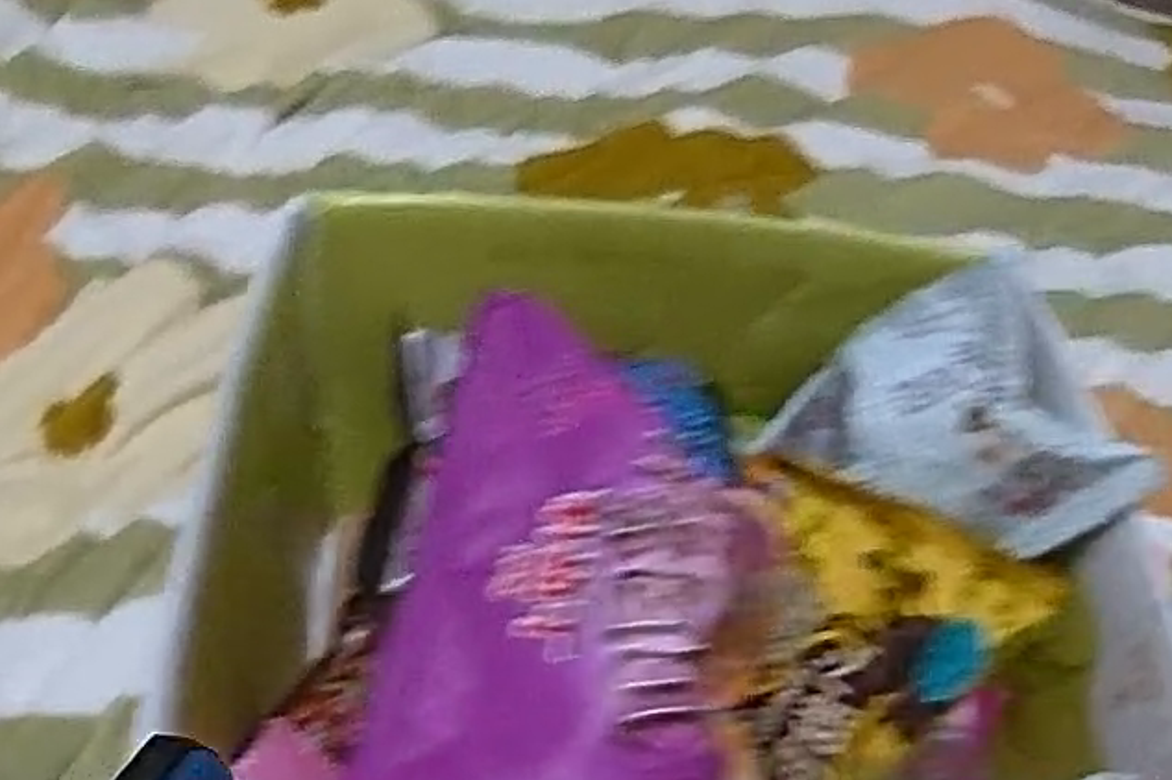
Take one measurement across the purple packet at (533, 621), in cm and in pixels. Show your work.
Physical size ~ 6.6 cm
Edges: (406, 588), (712, 669)
Size in the image = sqrt((712 - 406)**2 + (669 - 588)**2) = 317 px
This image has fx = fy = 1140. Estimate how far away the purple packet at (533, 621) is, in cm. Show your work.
Depth = focal length * physical size / size in the image = 1140 * 6.6 / 317 = 23.7 cm
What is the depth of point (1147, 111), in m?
1.14
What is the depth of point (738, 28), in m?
1.09
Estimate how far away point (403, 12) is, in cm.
101.1
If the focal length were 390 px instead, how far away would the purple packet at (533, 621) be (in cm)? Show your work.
Depth = focal length * physical size / size in the image = 390 * 6.6 / 317 = 8.1 cm
